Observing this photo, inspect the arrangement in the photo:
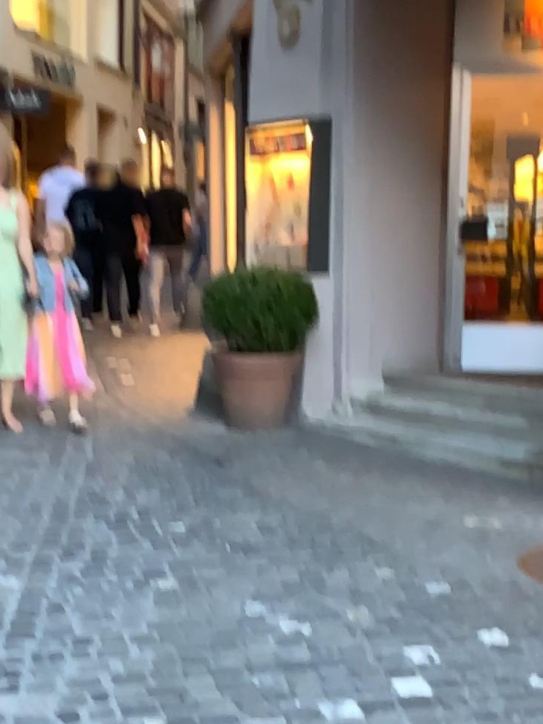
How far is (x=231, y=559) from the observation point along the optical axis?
4386 millimetres

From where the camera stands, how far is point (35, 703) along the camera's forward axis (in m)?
3.11

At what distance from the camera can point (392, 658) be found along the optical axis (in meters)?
3.47

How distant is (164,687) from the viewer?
10.7ft

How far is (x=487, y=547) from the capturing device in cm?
458

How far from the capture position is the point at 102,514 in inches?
188
